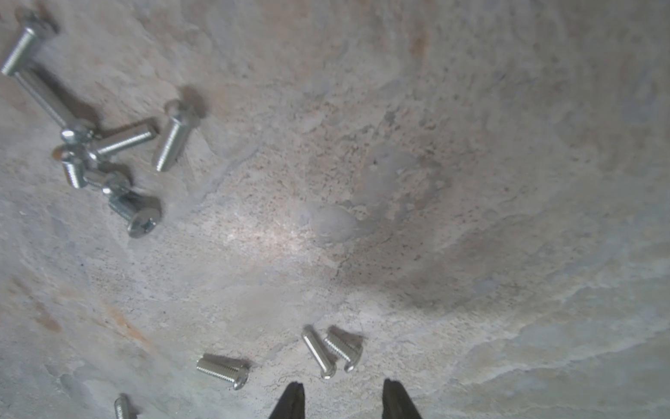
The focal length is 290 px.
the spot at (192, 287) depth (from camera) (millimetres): 122
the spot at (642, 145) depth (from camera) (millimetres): 81
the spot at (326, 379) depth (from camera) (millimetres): 133
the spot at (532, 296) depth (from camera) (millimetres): 103
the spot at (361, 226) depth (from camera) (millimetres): 102
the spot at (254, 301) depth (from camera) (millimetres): 121
